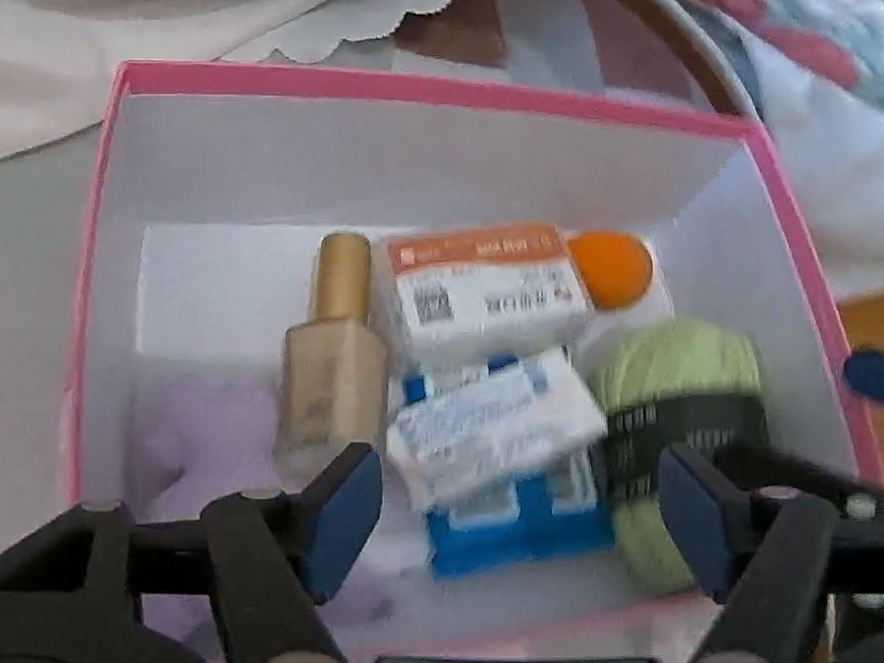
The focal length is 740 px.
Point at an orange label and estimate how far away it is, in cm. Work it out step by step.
Location: (524, 243)
Edge pixels: (388, 255), (563, 239)
Apparent size = sqrt((563 - 388)^2 + (255 - 239)^2) = 176 px
Physical size ≈ 7.9 cm
Depth = focal length * physical size / apparent size = 740 * 7.9 / 176 = 33.2 cm
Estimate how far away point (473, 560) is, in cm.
28.7
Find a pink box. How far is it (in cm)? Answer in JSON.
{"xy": [224, 167], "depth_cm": 28.9}
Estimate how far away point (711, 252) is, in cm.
36.6
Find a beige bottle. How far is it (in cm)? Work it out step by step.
Location: (334, 361)
Edge pixels: (284, 353), (387, 360)
Apparent size = sqrt((387 - 284)^2 + (360 - 353)^2) = 103 px
Physical size ≈ 4.1 cm
Depth = focal length * physical size / apparent size = 740 * 4.1 / 103 = 29.5 cm
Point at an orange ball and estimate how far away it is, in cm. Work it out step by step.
Location: (612, 260)
Edge pixels: (599, 230), (632, 304)
Apparent size = sqrt((632 - 599)^2 + (304 - 230)^2) = 81 px
Physical size ≈ 4.0 cm
Depth = focal length * physical size / apparent size = 740 * 4.0 / 81 = 36.5 cm
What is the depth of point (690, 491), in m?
0.120
